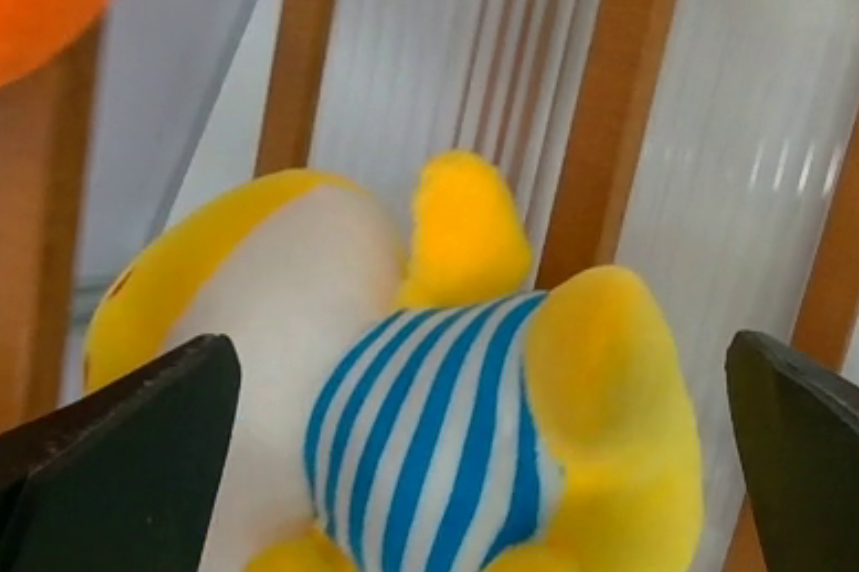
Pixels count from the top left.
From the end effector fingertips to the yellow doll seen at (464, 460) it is 39 mm.
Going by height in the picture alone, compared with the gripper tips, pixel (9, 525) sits lower.
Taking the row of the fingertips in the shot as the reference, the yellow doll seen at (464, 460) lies below it.
